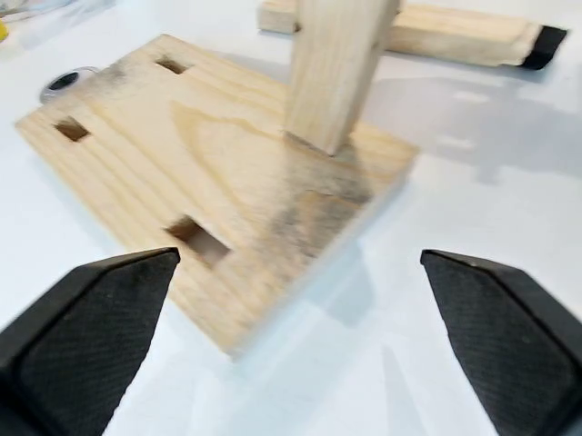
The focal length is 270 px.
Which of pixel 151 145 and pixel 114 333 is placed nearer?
pixel 114 333

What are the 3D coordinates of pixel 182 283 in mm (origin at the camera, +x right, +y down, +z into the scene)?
(-53, 22, 128)

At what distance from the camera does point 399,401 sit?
0.392 ft

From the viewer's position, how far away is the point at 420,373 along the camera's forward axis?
12.2 centimetres

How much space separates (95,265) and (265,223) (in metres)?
0.080

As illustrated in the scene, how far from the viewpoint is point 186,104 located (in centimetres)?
19.3

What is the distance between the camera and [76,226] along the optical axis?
16.8 cm

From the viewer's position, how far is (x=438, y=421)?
11.4 centimetres

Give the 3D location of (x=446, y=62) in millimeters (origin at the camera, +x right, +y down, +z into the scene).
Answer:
(130, -152, 239)

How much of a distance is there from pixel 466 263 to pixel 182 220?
0.420ft

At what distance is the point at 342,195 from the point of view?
0.146m

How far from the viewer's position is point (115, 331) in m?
0.069

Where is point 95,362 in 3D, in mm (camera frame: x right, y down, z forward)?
(-46, 29, 62)

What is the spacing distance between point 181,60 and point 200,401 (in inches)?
9.60

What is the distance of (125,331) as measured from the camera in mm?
72

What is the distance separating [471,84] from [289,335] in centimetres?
23.9

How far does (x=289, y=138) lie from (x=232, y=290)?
98 millimetres

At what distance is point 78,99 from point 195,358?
0.212 meters

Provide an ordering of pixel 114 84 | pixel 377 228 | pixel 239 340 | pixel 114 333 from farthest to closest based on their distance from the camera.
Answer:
1. pixel 114 84
2. pixel 377 228
3. pixel 239 340
4. pixel 114 333

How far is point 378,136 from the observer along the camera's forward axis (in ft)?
0.546

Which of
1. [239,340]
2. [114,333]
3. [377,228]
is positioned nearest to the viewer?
[114,333]

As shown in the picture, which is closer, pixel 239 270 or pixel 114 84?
pixel 239 270

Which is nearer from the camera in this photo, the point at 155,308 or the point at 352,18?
the point at 155,308
